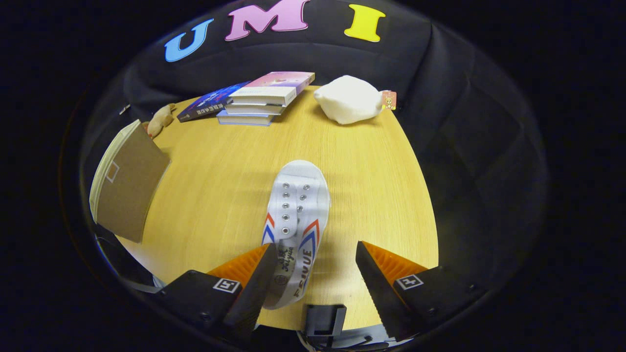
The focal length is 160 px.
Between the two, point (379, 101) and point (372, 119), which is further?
point (372, 119)

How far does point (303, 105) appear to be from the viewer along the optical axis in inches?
17.34

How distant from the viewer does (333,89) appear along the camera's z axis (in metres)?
0.311

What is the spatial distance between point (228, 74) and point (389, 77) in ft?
2.549

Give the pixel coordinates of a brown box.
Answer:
(128,183)

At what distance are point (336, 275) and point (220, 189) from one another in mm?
258

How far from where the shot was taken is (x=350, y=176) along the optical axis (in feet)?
0.951

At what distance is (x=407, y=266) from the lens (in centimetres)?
8.5

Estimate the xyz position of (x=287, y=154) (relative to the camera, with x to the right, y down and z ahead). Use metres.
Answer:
(-0.059, -0.064, 0.316)

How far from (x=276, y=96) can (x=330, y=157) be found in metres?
0.198

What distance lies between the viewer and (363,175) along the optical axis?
29.3 centimetres

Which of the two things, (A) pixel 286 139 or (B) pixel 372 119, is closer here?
(A) pixel 286 139

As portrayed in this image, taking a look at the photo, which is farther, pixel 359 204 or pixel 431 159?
pixel 431 159

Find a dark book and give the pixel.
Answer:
(210, 103)

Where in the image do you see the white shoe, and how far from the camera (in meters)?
[296, 220], 0.192 meters

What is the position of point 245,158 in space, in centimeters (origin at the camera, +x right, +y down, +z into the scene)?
(-14.8, -5.8, 30.9)

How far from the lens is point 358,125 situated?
385mm

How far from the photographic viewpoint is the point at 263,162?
30.4cm

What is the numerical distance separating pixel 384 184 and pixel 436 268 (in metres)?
0.231

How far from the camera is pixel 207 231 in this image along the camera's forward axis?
0.702ft
